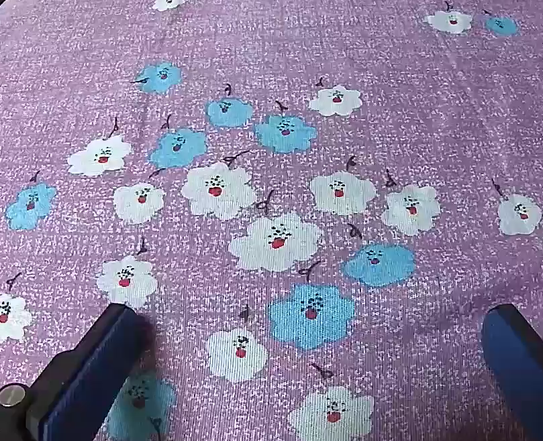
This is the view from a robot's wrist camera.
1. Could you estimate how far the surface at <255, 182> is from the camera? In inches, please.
5.6
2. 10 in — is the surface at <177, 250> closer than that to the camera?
Yes.
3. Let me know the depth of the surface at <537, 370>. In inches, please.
2.7
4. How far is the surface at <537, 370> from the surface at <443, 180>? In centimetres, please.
8.1
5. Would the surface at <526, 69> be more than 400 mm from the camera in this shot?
No.
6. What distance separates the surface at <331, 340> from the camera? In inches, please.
4.4
